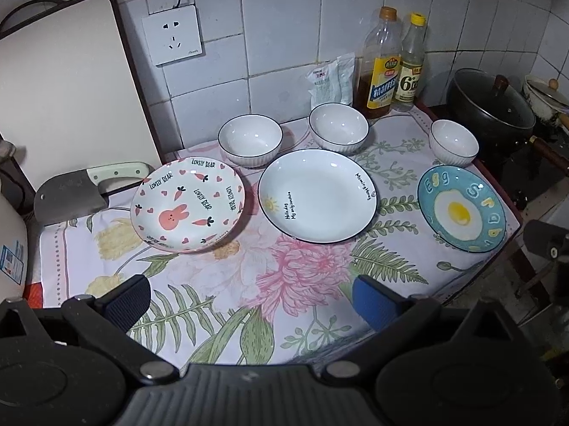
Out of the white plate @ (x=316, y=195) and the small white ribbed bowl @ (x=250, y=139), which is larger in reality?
white plate
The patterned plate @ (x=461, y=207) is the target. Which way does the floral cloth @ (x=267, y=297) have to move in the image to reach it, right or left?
right
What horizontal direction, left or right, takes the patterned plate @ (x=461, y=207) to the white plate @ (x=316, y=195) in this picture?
left
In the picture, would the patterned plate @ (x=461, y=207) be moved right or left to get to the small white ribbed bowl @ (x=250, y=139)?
left
